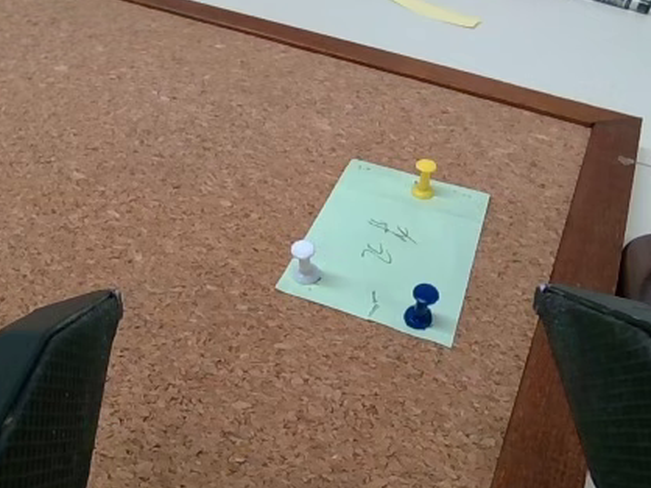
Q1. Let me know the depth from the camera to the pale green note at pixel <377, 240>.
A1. 0.193 metres.

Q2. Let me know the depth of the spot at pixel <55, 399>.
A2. 0.070 metres.

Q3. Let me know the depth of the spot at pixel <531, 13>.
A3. 0.400 metres.

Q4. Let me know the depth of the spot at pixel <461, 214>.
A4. 0.209 metres.

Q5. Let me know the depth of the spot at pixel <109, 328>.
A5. 0.093 metres.

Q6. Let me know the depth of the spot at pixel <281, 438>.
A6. 0.136 metres.

